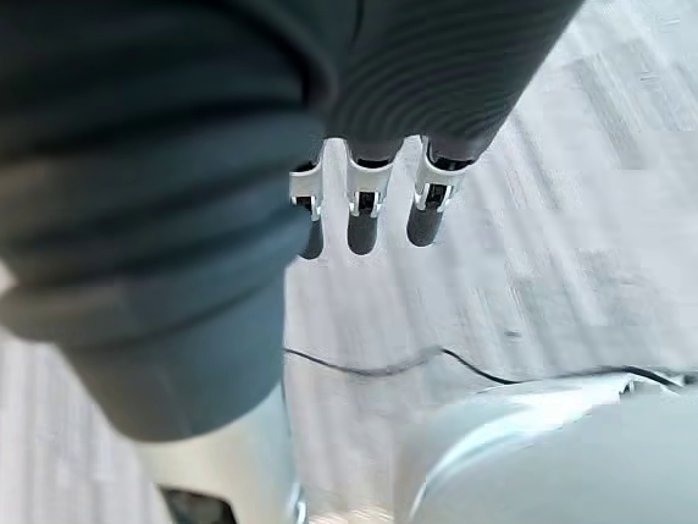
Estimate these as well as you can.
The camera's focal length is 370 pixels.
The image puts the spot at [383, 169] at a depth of 14.5 cm.
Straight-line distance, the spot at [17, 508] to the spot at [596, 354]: 117.7 cm.
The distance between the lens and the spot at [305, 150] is 6.8 cm.
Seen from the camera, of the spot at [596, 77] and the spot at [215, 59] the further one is the spot at [596, 77].
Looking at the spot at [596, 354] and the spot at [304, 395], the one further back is the spot at [304, 395].
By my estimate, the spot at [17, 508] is 75.9 cm from the camera.
